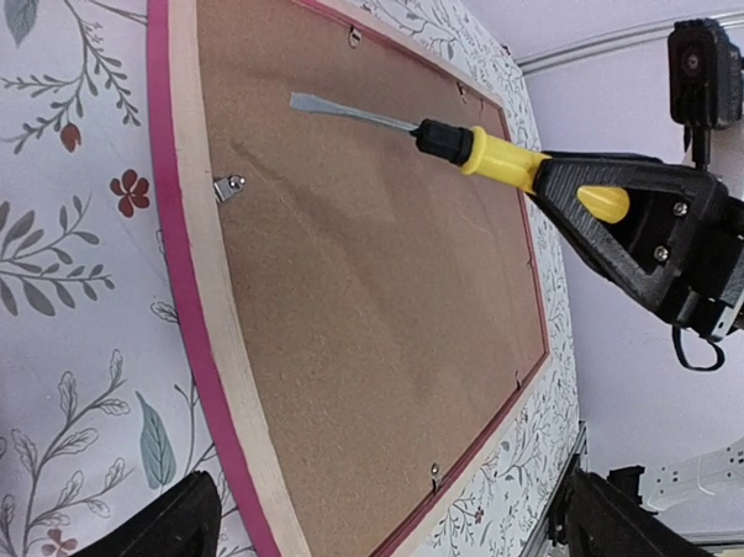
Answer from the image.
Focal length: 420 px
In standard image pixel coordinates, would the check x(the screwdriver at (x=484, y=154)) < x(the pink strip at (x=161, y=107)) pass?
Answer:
No.
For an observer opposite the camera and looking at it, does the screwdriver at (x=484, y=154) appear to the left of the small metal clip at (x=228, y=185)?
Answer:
Yes.
